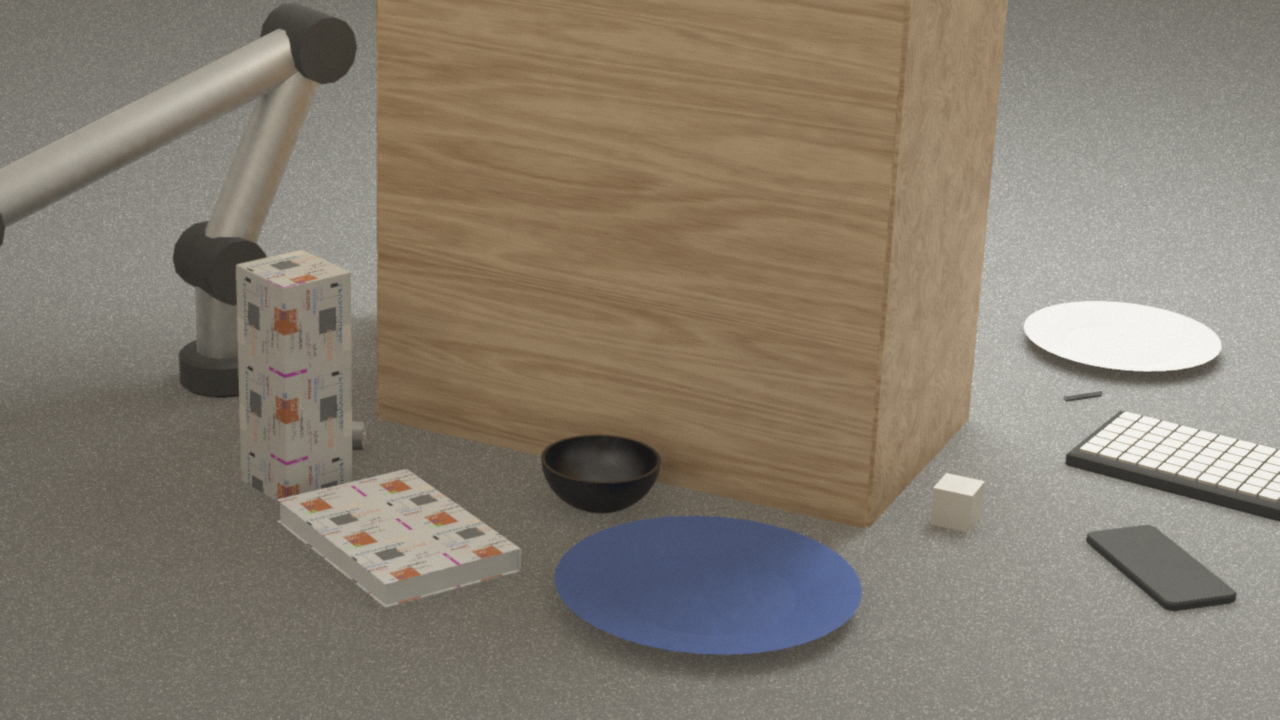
Prompt: Find the distance between the plate at pixel (708, 585) and the camera. Use centimetres.
Response: 199

Prompt: How far is the box at pixel (294, 374) away from the book at pixel (398, 537)? Use centimetres.
Response: 17

Prompt: How far does the box at pixel (294, 374) lie from the point of view of this shot? Use centimetres.
Response: 207

Prompt: How far is it from the plate at pixel (708, 585) over to the spot at pixel (361, 439)? Use centimetres.
Response: 40

Prompt: Give the 3D distance separating the spot at pixel (870, 278) and the cube at pixel (957, 502). Use centimetres.
Response: 22

